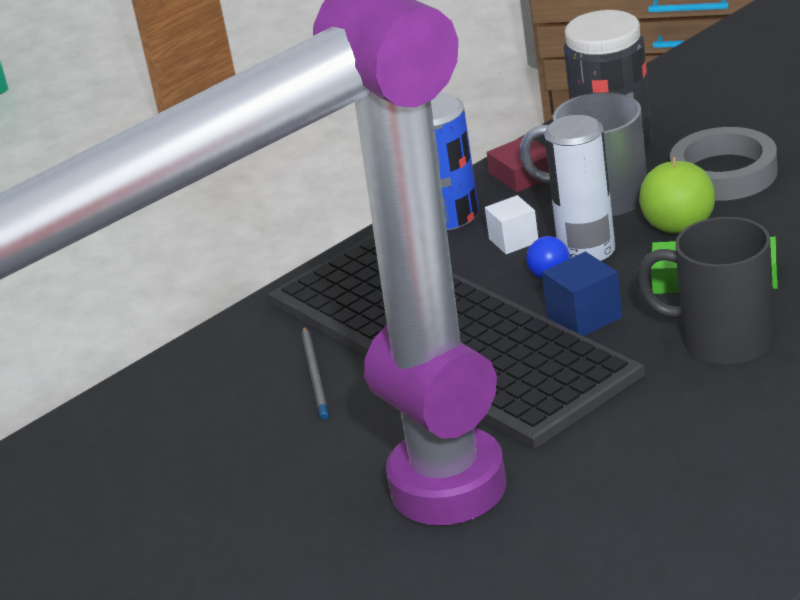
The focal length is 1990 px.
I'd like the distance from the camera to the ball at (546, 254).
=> Around 180 cm.
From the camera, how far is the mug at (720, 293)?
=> Around 164 cm.
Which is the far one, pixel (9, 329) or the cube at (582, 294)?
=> Pixel (9, 329).
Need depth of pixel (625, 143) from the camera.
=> Around 187 cm.
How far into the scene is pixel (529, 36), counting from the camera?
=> Around 422 cm.
